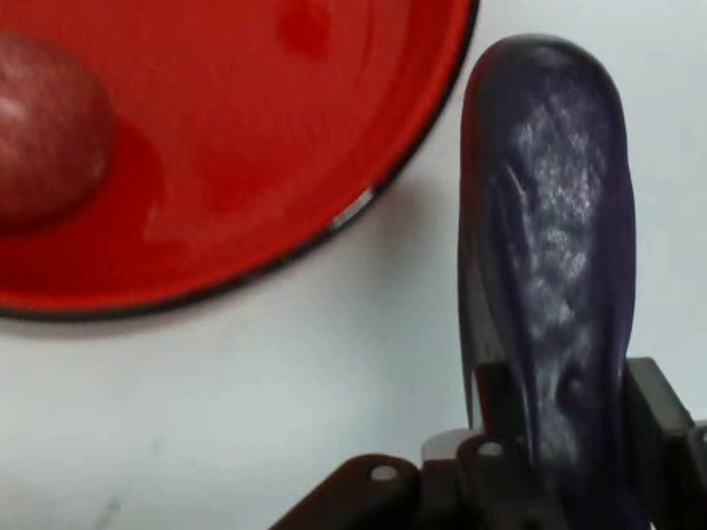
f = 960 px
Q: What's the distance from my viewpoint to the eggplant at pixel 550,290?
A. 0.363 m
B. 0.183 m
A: B
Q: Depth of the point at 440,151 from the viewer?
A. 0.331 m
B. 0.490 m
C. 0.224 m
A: A
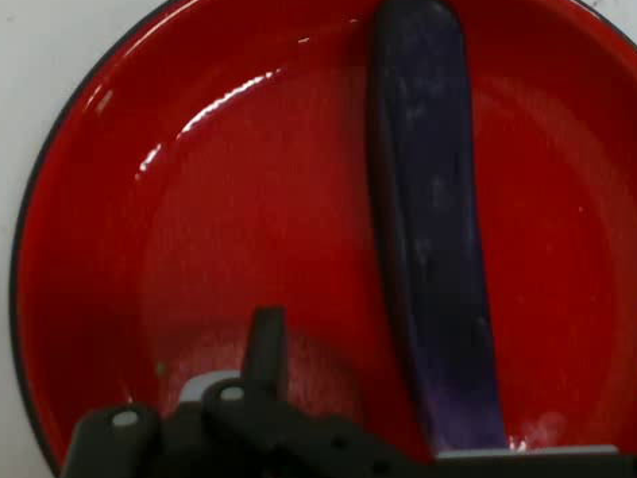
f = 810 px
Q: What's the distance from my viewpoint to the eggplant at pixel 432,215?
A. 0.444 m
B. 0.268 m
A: B
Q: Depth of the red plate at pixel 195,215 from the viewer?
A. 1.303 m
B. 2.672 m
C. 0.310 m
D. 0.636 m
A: C
